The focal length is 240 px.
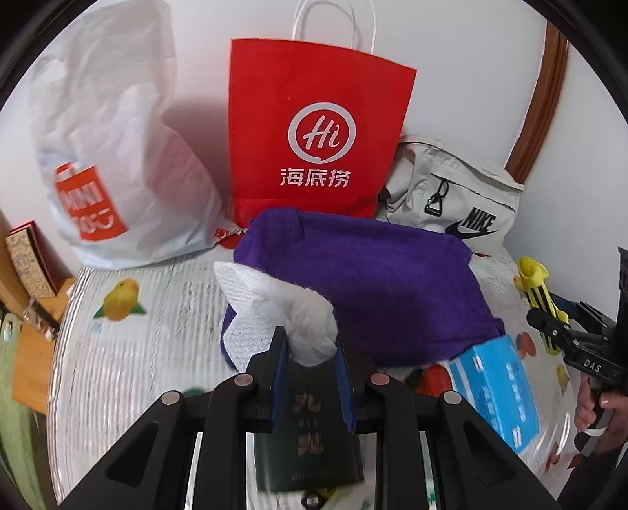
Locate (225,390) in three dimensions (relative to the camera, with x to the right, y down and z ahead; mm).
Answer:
(-27, 38, 68)

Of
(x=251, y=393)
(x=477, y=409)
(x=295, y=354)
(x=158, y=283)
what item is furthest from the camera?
(x=158, y=283)

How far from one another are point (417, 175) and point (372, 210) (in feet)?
0.317

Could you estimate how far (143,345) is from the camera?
0.216m

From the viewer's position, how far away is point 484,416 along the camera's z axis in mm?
179

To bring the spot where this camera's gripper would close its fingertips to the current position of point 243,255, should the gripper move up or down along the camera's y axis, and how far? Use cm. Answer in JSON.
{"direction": "up", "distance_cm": 5.6}

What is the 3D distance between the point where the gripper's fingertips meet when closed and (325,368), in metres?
0.065

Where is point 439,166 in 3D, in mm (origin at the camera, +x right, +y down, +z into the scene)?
(207, -170, 318)

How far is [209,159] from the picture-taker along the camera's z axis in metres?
0.338

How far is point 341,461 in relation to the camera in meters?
0.133

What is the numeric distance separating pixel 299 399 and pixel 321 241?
240 mm

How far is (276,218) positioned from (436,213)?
0.258m

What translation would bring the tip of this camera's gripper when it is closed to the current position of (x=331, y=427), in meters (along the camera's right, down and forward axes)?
(0.016, 0.078, 0.019)

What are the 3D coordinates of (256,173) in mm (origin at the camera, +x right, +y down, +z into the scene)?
(-71, -130, 291)

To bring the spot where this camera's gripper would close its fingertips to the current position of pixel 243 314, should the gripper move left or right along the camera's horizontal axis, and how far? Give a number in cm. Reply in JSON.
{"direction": "left", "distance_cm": 3.6}

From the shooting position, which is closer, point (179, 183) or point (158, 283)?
point (179, 183)

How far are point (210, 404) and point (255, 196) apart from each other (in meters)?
0.302

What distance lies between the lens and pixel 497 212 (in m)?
0.358

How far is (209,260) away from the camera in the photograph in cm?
30.7

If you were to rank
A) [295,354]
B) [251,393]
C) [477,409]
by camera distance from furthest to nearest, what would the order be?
[477,409]
[295,354]
[251,393]

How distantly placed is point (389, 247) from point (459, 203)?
0.149m

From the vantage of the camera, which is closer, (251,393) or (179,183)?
(251,393)

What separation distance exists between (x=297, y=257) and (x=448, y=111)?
43.8 cm

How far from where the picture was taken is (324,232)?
1.162 feet

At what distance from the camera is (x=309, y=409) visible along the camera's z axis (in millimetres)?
156

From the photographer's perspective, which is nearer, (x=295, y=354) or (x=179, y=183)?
(x=295, y=354)

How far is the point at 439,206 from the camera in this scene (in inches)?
13.64
